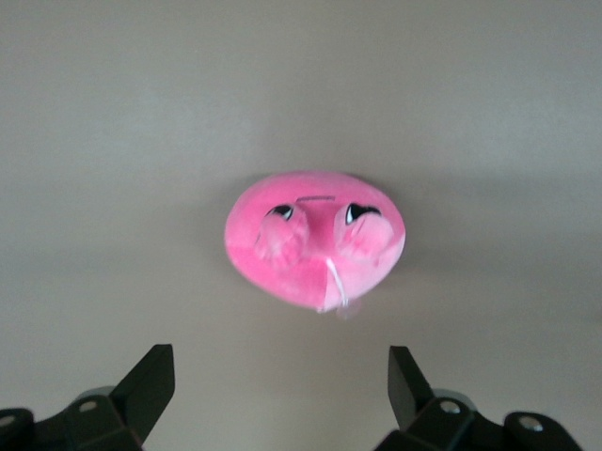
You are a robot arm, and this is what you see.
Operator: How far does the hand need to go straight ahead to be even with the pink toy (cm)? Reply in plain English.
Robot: The pink toy: 15.1 centimetres.
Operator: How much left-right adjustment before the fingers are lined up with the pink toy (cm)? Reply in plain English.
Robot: About 1.9 centimetres right, I think.
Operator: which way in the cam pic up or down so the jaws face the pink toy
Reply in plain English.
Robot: Head up to aim at the pink toy.
